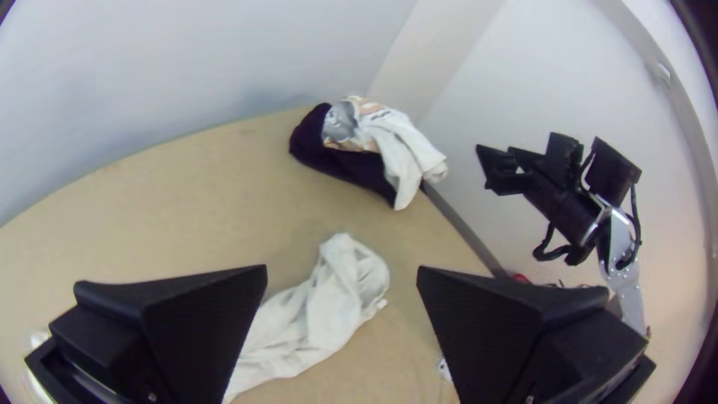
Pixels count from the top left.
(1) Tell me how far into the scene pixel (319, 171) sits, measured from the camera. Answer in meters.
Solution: 0.540 meters
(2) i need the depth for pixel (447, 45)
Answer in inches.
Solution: 41.7 inches
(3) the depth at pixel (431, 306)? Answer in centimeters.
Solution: 9.4 centimeters
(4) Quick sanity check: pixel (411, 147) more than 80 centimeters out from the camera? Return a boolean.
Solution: False
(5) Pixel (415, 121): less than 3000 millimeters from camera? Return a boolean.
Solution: True
